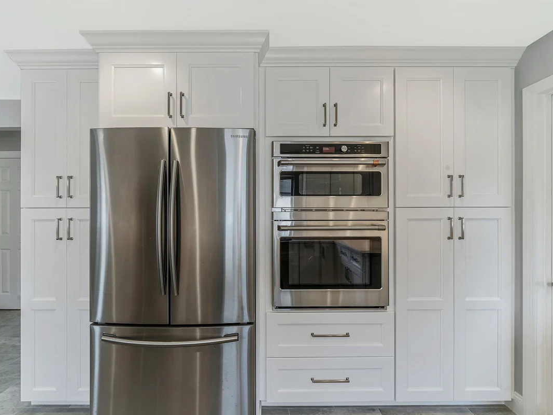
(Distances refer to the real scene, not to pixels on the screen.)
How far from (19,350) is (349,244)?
331 centimetres

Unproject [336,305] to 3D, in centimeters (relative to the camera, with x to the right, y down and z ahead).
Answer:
(37, 62, 215)

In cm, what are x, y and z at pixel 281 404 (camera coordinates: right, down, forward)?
(3, 127, 220)

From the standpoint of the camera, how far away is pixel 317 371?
2158mm

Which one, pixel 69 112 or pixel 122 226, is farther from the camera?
pixel 69 112

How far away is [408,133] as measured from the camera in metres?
2.17

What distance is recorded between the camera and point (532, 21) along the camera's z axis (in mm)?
1863

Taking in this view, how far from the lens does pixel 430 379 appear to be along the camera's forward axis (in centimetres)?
219

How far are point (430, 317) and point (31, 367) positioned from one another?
2.58m

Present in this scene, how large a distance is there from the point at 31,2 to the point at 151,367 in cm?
196

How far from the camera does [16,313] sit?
434 centimetres

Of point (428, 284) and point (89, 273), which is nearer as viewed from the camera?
point (89, 273)

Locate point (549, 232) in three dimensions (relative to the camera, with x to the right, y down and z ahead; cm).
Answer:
(163, 15, 207)

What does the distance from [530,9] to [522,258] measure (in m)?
1.41

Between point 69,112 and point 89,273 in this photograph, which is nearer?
point 89,273

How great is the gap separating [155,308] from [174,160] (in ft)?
2.61

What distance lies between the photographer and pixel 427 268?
2183 millimetres

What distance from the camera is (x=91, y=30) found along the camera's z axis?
73.6 inches

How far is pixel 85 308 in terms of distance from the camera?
7.09 feet

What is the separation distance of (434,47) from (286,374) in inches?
87.6

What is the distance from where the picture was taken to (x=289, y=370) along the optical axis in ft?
7.07
